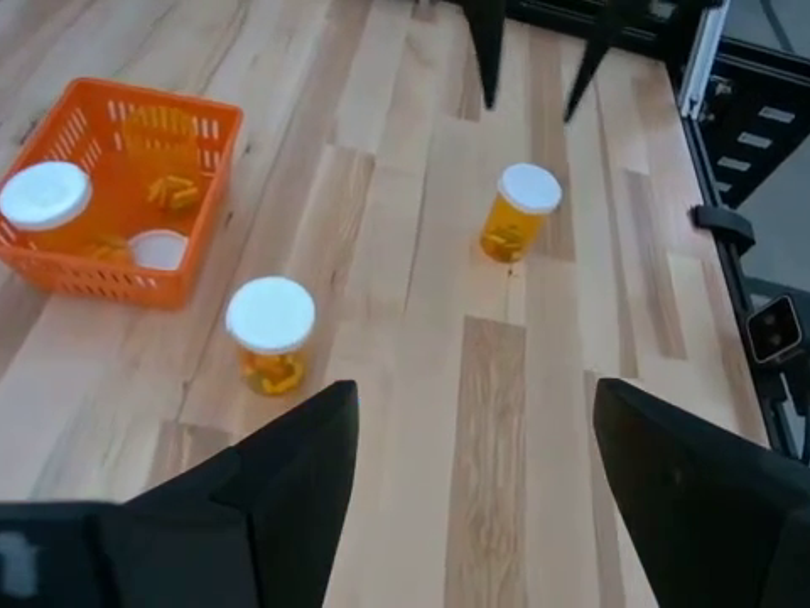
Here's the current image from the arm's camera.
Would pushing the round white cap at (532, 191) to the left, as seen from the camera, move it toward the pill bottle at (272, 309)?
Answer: yes
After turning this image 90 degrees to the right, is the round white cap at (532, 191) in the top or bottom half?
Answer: bottom
